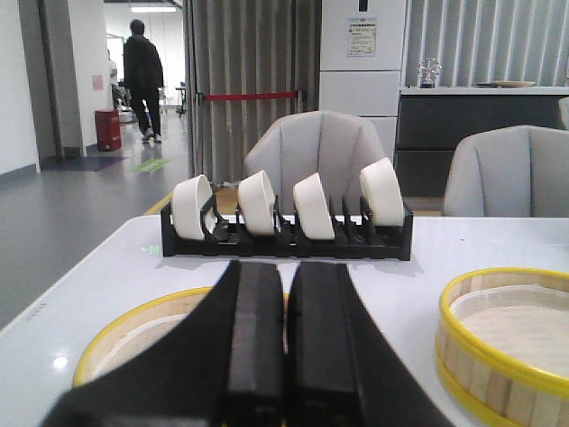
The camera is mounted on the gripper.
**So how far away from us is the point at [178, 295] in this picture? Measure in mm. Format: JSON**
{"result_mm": 473}

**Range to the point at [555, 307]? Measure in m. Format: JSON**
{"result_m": 0.512}

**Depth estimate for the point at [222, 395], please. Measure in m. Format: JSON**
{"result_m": 0.070}

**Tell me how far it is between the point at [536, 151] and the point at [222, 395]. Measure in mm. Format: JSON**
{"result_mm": 1212}

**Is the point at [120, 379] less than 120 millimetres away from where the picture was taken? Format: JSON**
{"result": true}

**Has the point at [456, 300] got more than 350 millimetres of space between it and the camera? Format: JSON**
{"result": true}

